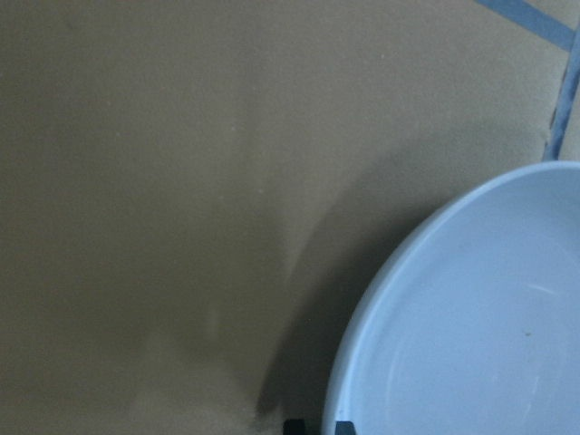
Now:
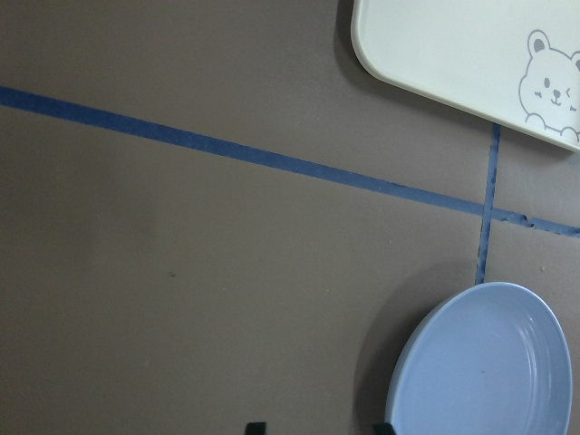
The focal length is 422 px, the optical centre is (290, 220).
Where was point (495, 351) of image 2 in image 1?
[554, 301]
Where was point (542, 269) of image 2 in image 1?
out of view
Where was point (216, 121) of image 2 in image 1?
out of view
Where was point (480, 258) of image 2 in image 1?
[554, 132]
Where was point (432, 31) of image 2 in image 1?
out of view
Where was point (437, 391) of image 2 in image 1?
[439, 359]
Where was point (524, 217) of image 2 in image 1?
out of view
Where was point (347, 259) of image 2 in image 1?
[283, 72]
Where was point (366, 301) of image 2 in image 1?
[318, 168]
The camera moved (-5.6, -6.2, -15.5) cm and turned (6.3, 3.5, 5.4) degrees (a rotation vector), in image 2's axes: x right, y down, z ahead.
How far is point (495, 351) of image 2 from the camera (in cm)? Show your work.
In image 1: (554, 301)
Lens distortion: small
With the camera's turn undone = (554, 301) rotated by (-6.3, -3.5, -5.4) degrees = (534, 322)
Disparity in x = 534 - 495 = 39 px
Pixels from centre = 534 - 290 = 244 px
Depth = (focal length · move right - pixels from centre · move ahead) / disparity = (422 · (-5.6) - 244 · (-15.5)) / 39 = (-2363.2 - (-3782)) / 39 = 1418.8 / 39 = 36.4 cm
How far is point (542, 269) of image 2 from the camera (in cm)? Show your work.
In image 1: out of view, so can't triangulate
Estimated depth ≈ 39.0 cm
